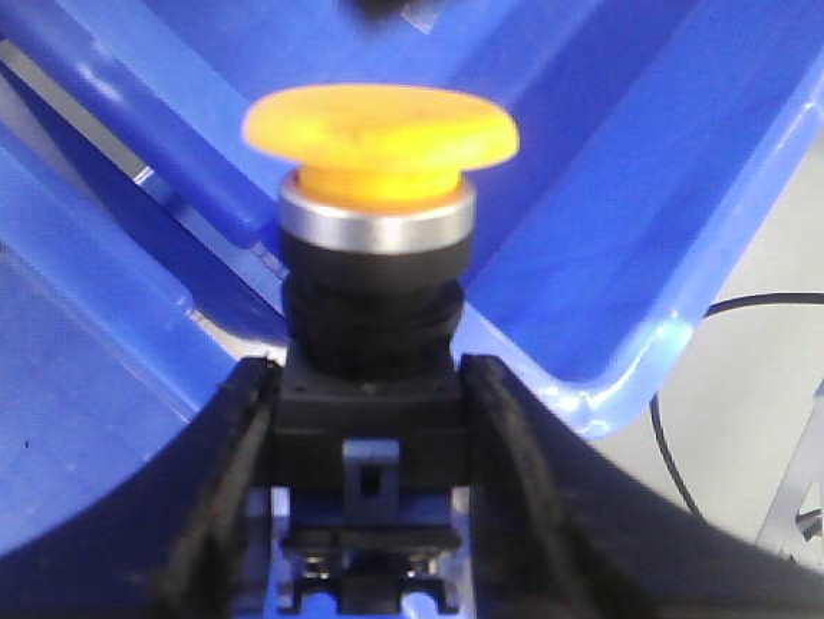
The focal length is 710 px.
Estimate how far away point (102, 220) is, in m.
0.182
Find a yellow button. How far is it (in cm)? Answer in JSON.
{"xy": [375, 147], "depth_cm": 9.6}
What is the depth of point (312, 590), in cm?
10.6
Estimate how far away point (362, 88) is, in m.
0.118
